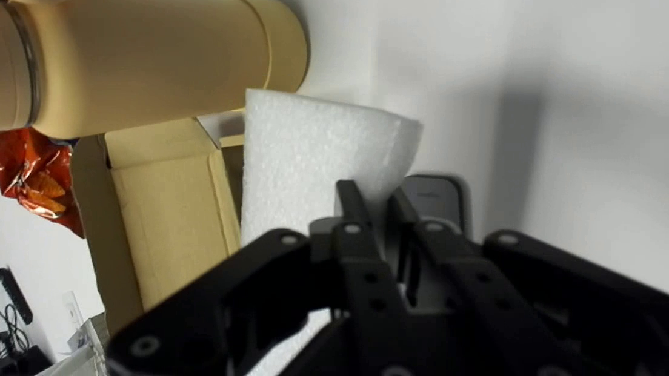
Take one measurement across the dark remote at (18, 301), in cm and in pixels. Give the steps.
Physical size: about 17.1 cm
Edge pixels: (1, 268), (30, 323)
Size in pixels = sqrt((30 - 1)^2 + (323 - 268)^2) = 62 px
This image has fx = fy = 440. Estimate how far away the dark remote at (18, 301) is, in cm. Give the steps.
Depth = focal length * physical size / size in pixels = 440 * 17.1 / 62 = 121.4 cm
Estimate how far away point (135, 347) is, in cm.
8.3
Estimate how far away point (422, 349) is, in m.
0.08
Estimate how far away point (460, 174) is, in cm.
30.9
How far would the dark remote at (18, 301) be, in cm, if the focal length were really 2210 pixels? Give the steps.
Depth = focal length * physical size / size in pixels = 2210 * 17.1 / 62 = 609.5 cm
